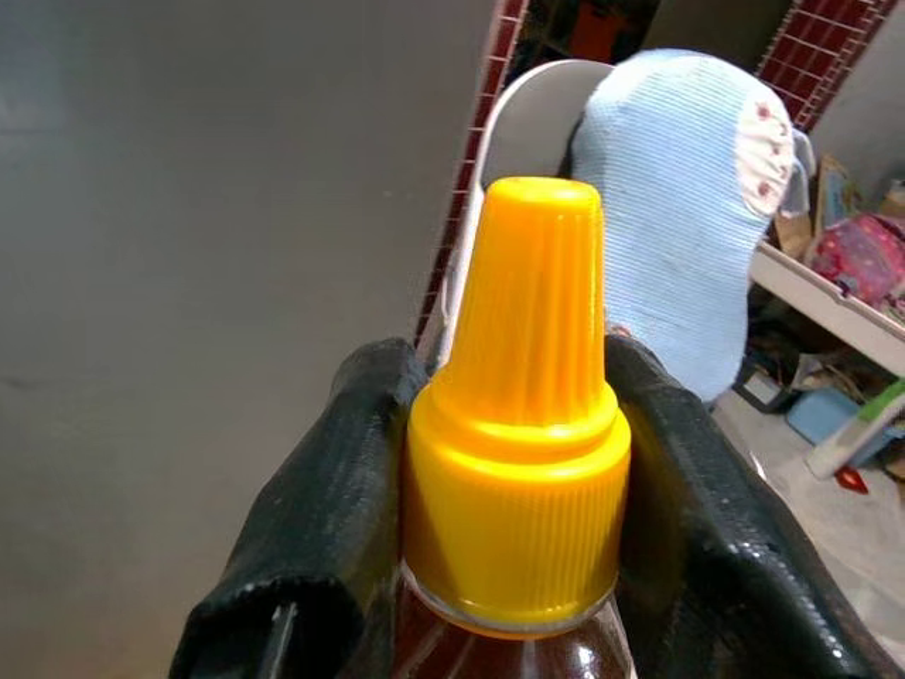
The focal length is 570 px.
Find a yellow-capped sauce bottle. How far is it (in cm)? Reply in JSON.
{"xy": [519, 423], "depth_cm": 6.5}
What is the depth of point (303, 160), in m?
0.258
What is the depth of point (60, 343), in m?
0.251
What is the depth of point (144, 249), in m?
0.245
